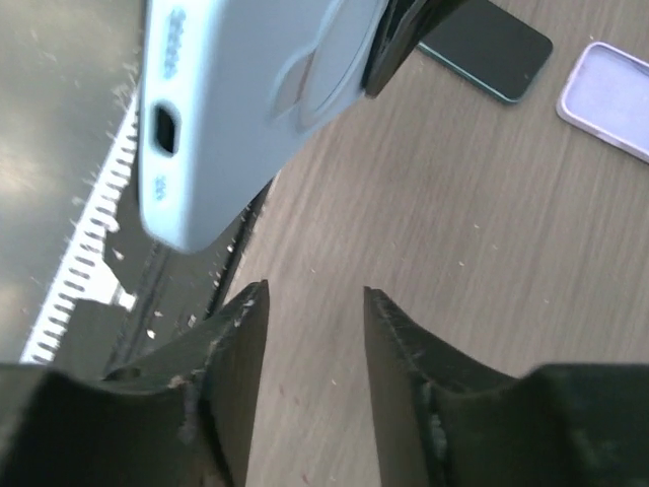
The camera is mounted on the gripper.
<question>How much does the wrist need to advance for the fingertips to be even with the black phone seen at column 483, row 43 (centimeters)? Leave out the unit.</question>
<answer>29.7</answer>
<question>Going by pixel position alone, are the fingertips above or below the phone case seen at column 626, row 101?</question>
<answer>Below.</answer>
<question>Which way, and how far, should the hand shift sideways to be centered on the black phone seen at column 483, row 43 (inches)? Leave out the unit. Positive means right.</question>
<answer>+5.6</answer>
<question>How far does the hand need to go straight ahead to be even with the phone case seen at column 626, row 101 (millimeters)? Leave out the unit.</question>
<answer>258</answer>
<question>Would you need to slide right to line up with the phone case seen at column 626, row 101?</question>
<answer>Yes.</answer>
